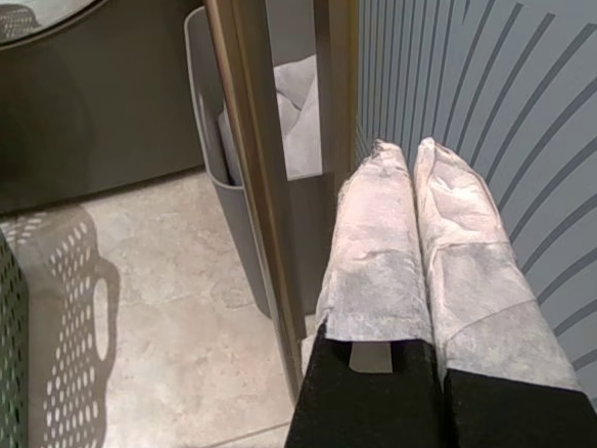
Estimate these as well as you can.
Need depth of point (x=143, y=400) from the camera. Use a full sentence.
The distance from the camera to point (x=143, y=400) comes out to 78.7 centimetres.

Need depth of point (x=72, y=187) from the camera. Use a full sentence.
The distance from the camera to point (x=72, y=187) comes out to 89.9 centimetres.

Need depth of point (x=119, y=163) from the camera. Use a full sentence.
The distance from the camera to point (x=119, y=163) comes out to 88.7 centimetres.

